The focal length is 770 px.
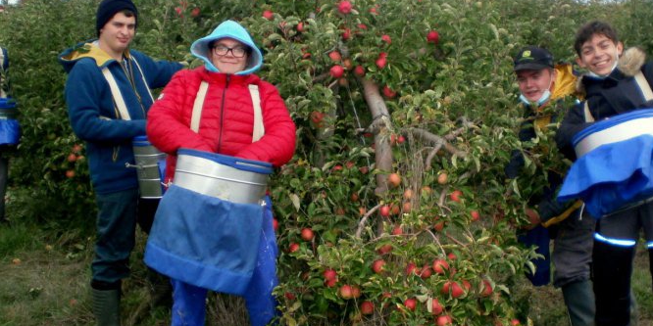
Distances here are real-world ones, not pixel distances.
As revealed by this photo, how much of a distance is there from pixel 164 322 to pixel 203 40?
1635mm

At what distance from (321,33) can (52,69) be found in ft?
8.84

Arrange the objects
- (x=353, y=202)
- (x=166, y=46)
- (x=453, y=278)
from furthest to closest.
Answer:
(x=166, y=46) → (x=353, y=202) → (x=453, y=278)

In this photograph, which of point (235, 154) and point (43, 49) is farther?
point (43, 49)

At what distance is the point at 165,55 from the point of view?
4.73 meters

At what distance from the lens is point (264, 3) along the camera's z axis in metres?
4.43

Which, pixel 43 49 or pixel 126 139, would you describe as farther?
pixel 43 49

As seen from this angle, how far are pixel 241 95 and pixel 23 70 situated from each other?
311cm

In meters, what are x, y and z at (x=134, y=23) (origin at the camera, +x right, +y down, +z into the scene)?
(-0.95, -0.69, 3.77)

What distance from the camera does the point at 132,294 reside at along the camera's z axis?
442 centimetres

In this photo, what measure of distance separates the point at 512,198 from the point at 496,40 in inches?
29.7

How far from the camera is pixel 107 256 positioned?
12.4 ft

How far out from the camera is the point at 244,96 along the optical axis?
3.28 meters

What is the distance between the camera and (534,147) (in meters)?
3.65

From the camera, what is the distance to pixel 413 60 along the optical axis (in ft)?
12.5

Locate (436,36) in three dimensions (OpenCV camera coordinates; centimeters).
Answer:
(55, -63, 382)

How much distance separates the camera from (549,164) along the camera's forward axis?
11.9 ft

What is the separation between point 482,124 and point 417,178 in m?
0.40

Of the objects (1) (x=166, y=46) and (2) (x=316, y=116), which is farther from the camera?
(1) (x=166, y=46)

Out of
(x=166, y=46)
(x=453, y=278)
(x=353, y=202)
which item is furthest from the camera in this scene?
(x=166, y=46)

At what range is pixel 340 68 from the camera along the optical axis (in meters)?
3.68

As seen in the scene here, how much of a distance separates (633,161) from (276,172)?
5.17 ft

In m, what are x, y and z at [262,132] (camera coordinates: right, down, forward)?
(-0.28, -0.13, 3.28)
